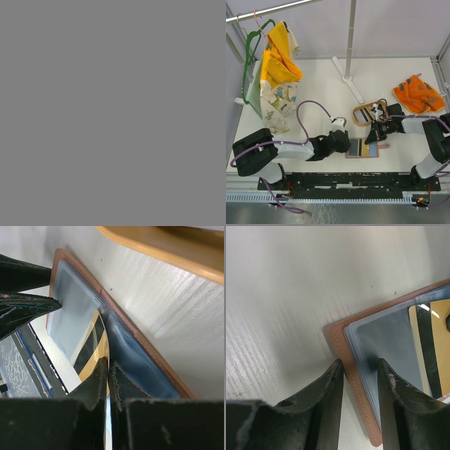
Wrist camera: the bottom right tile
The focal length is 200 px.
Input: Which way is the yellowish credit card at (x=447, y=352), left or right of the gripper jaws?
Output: Right.
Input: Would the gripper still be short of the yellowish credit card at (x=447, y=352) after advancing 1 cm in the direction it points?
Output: Yes.
